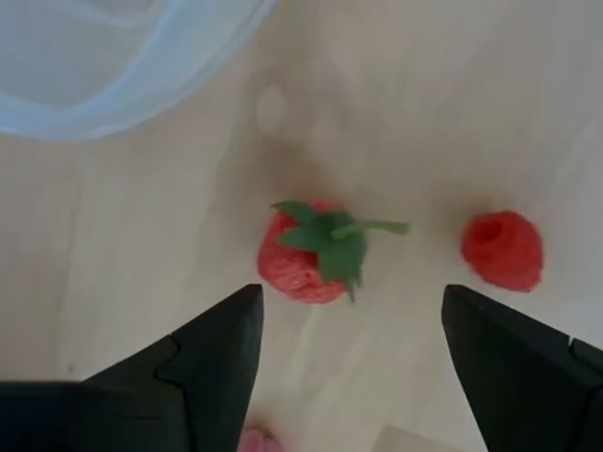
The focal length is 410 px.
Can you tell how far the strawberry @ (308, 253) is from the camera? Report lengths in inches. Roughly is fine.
The strawberry @ (308, 253) sits about 5in away.
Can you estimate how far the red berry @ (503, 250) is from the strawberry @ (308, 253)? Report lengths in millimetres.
59mm
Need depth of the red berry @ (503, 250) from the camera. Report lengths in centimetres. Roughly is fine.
Its depth is about 12cm.
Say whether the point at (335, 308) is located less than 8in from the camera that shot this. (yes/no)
Yes.
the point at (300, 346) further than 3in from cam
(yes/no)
Yes.
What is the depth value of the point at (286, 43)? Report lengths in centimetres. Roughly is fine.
I'd estimate 13cm.
